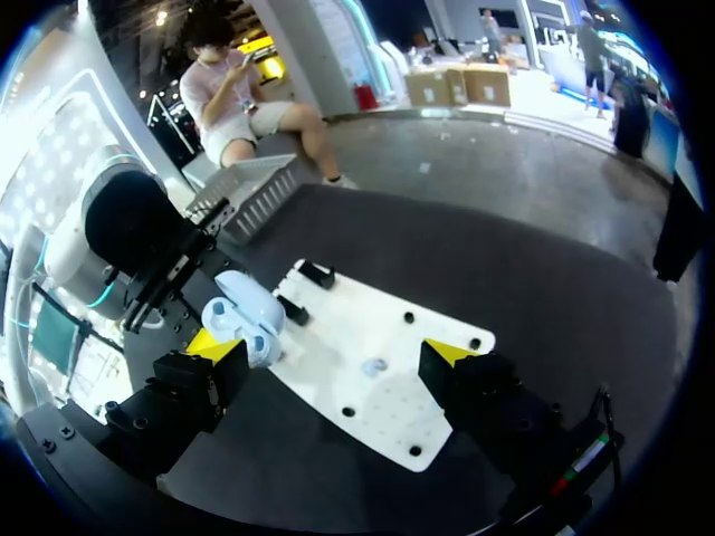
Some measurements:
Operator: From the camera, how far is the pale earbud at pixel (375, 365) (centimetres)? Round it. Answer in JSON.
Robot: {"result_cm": 23}
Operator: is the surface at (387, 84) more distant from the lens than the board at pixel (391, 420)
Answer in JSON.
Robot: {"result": true}
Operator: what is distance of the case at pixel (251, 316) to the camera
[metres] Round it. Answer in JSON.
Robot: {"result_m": 0.12}
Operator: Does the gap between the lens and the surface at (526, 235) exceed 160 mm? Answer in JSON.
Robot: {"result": true}
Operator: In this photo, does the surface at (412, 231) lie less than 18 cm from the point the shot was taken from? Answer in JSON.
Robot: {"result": false}
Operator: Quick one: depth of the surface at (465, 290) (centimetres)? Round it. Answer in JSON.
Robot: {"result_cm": 25}
